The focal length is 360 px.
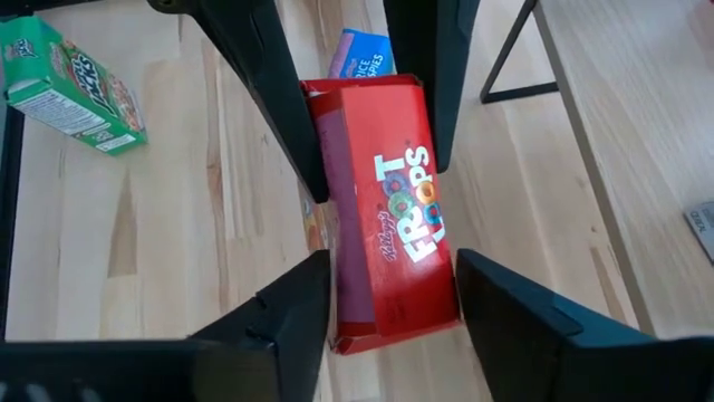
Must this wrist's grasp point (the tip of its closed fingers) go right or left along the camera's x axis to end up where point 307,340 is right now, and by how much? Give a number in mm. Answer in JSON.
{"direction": "left", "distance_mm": 23}

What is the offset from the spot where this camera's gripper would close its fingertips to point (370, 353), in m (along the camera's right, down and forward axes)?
(-0.005, 0.123, 0.228)

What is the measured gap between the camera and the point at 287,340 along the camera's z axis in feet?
0.21

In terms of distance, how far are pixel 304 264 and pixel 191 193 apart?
0.34 m

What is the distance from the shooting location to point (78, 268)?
1.218ft

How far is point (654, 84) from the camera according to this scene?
0.23m

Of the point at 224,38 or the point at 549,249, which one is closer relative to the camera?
the point at 224,38

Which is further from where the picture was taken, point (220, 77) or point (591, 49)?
point (220, 77)

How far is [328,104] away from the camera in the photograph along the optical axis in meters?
0.09

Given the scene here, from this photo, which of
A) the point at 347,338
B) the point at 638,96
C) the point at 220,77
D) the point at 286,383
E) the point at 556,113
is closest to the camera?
the point at 286,383

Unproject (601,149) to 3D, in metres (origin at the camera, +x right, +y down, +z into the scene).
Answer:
(0.146, -0.032, 0.222)

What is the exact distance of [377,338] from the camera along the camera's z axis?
88 millimetres

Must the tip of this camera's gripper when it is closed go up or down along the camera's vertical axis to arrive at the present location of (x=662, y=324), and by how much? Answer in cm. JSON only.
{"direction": "down", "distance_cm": 4.8}

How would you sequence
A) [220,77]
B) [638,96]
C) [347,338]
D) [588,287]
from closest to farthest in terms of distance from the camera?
[347,338], [638,96], [588,287], [220,77]

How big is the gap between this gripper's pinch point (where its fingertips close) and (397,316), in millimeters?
23

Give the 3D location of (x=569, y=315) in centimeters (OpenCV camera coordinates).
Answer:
(3.7, 2.1, 6.5)

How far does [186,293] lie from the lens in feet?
1.18

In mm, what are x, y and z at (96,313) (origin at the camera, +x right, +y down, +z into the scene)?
(-269, 112, 359)

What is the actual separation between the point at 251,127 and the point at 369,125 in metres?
0.34

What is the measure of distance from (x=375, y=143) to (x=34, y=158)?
493mm

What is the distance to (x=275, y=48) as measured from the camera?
0.09 meters

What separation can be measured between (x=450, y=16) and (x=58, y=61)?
363 mm

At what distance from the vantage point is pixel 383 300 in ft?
0.28

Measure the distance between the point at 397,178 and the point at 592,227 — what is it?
1.123 ft

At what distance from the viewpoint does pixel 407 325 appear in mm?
89

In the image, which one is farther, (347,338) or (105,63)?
(105,63)

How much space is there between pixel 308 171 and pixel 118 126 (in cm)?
35.7
